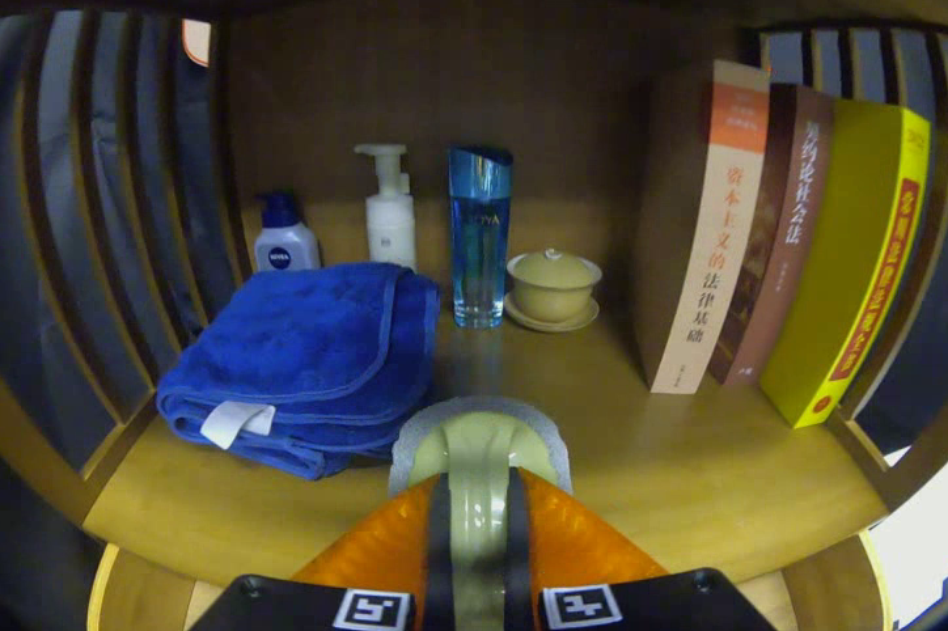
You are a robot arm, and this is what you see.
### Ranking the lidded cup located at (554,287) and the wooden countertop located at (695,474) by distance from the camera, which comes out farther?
the lidded cup

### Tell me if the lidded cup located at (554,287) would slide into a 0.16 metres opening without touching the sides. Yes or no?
yes

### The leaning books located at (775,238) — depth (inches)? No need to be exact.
10 inches

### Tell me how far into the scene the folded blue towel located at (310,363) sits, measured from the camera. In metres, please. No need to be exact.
0.25 metres

